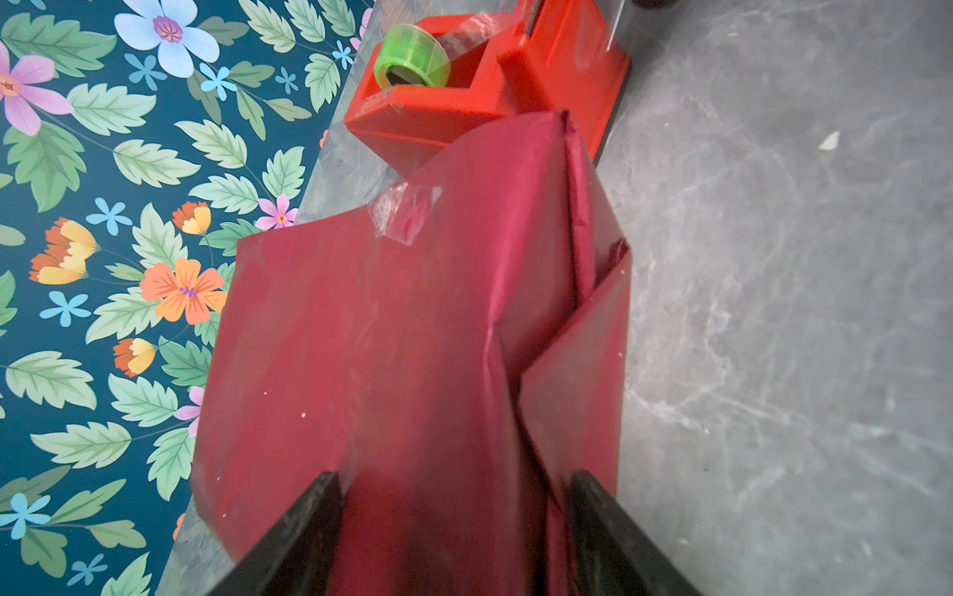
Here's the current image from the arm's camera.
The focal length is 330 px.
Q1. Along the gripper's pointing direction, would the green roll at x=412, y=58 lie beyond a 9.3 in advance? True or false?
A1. false

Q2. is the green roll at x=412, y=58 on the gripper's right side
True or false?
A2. false

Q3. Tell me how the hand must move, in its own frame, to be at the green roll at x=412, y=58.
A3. left by 0.8 in, up by 4.5 in and forward by 5.6 in

